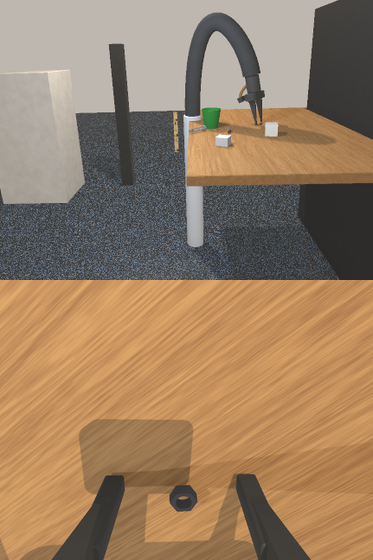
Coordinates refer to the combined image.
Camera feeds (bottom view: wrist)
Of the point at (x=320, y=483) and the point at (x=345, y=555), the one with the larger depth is the point at (x=345, y=555).
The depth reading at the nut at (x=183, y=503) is 125 mm.
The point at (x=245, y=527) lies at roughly 138 mm from the camera.
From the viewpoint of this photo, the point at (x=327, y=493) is 131 mm away.
